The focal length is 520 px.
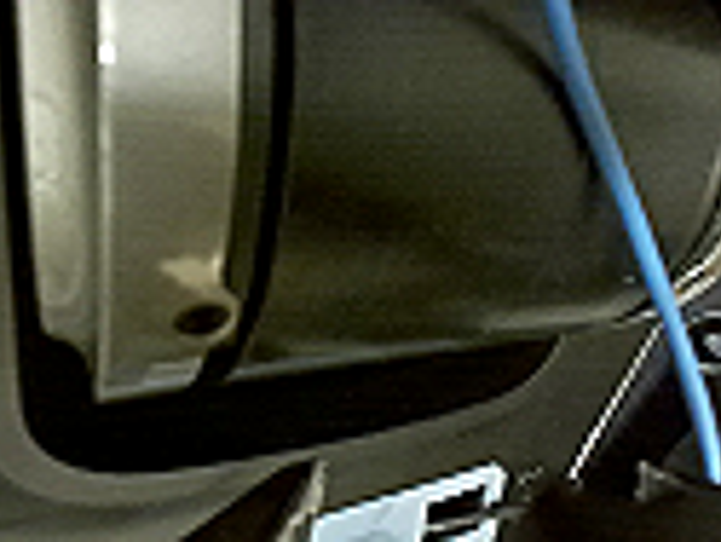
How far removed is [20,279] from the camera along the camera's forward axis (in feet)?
0.389

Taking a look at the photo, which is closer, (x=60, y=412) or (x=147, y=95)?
(x=147, y=95)

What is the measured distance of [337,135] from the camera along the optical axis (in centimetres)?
7.5

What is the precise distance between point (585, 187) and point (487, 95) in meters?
0.032

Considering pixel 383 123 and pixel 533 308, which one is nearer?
pixel 383 123

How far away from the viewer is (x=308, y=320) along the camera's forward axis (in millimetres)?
91

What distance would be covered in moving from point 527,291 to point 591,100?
40mm

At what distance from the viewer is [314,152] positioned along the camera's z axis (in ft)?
0.245

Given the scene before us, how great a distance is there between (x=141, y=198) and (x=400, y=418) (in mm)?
139

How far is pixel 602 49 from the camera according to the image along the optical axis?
0.306ft

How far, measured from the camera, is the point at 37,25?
63mm

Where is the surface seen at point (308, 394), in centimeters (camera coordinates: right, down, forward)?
(-1.9, 4.6, 19.1)

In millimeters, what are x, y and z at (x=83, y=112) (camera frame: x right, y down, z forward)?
(-34, -20, 65)

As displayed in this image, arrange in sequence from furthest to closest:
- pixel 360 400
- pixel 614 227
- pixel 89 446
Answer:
1. pixel 360 400
2. pixel 89 446
3. pixel 614 227

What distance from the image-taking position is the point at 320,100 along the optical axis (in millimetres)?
72

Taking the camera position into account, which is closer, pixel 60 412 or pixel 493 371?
pixel 60 412

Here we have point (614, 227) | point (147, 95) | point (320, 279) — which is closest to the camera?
point (147, 95)

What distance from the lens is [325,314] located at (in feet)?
0.301

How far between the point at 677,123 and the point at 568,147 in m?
0.032

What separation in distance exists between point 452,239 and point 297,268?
29 mm

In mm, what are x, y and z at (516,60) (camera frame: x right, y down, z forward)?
(26, -35, 85)

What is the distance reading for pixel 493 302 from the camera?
10.8 cm

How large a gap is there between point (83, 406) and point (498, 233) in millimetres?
129
